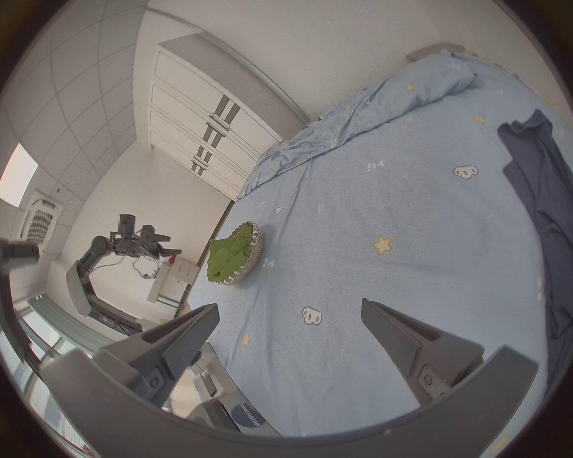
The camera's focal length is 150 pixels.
how far away is the spot at pixel (299, 180) from the camera in this shot
about 0.642 m
From this vantage point, how far off is the spot at pixel (223, 113)?
about 1.129 m
Not the pixel distance, the real one: how far is the spot at pixel (345, 263) from the spot at pixel (250, 320)?
about 0.320 m
